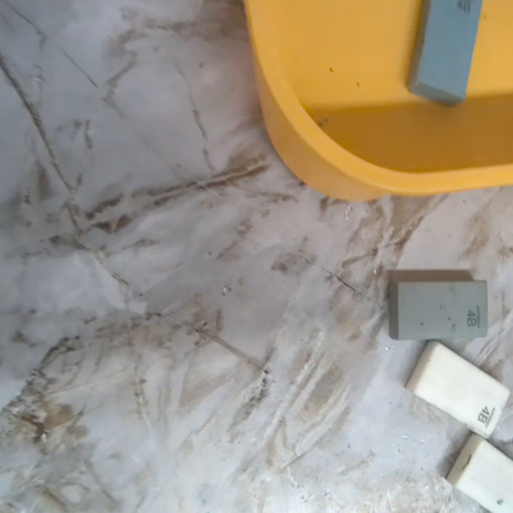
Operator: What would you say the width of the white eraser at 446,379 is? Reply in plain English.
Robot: Around 0.024 m across.
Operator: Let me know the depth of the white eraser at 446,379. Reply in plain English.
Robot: The depth is 0.201 m.
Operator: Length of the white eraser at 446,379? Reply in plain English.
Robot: About 0.046 m.
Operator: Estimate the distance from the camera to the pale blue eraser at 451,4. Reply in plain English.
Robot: I'd say 0.192 m.
